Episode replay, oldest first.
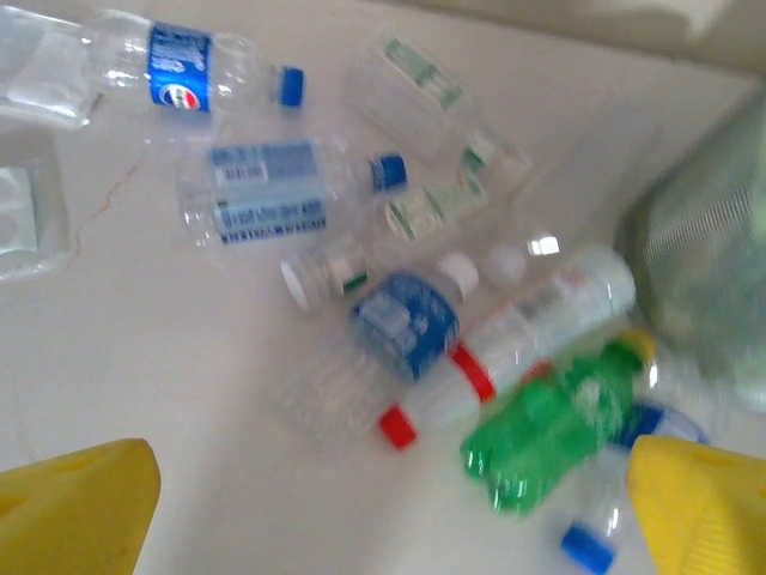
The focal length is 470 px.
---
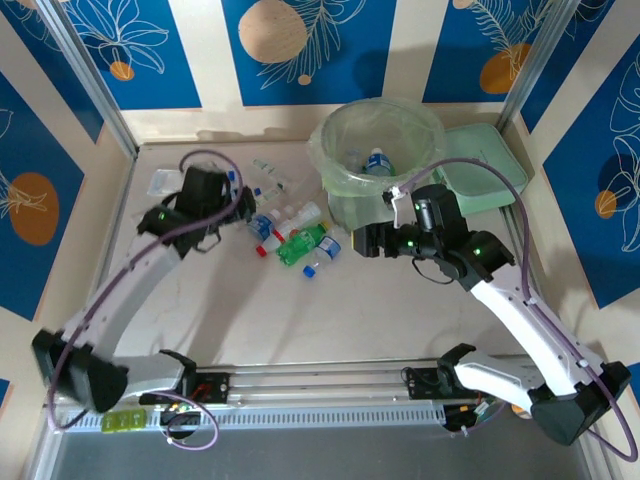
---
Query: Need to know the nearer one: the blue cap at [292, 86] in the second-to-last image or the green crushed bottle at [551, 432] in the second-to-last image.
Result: the green crushed bottle
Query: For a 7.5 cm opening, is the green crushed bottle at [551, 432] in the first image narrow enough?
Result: yep
